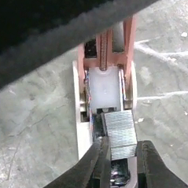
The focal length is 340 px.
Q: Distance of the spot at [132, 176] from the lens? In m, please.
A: Its depth is about 0.164m.
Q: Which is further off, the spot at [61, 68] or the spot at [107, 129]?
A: Looks like the spot at [61, 68].
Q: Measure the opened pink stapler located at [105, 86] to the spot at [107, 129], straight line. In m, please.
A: roughly 0.019m
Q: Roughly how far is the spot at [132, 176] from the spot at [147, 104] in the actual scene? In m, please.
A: I'd say 0.037m.
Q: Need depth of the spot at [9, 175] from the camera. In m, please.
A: 0.176m, roughly.
